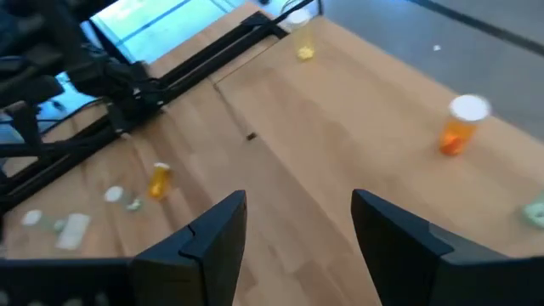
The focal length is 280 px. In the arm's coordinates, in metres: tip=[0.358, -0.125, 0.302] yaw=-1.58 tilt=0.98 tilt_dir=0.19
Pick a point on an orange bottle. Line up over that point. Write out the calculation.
Orange bottle: pixel (469, 105)
Going straight down, the gripper lands at: (350, 295)
Offset right in the picture ≈ 0.122 m
Offset up in the picture ≈ 0.109 m
Picture right, in the arm's axes = (cos(yaw), sin(yaw)) = (cos(-1.58), sin(-1.58)) = (-0.009, -1.000)
Picture up, in the arm's axes = (-sin(yaw), cos(yaw)) = (1.000, -0.009)
Move = offset right × picture right + offset up × picture up = 0.122 × (-0.009, -1.000) + 0.109 × (1.000, -0.009) = (0.108, -0.123) m
Target = tip + move = (0.358, -0.125) + (0.108, -0.123) = (0.466, -0.248) m
Length of the move = √(0.108² + (-0.123)²) = 0.164 m
Lined up before the move (within 0.02 m)? 0.164 ≥ 0.02, so no
